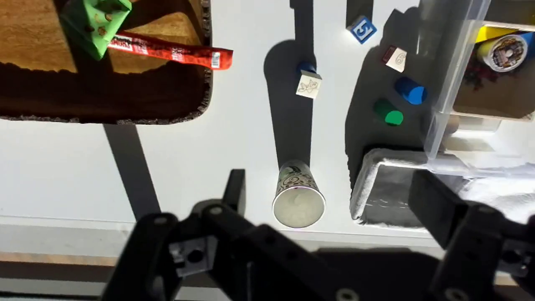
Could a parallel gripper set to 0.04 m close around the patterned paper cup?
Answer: no
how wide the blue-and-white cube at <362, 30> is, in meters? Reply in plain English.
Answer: Around 0.03 m across.
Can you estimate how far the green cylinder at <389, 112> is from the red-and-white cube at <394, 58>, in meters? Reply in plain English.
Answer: Roughly 0.08 m in a straight line.
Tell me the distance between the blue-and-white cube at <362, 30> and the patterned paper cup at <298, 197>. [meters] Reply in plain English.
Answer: Approximately 0.28 m.
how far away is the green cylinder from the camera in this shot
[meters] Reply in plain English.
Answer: Approximately 0.49 m.
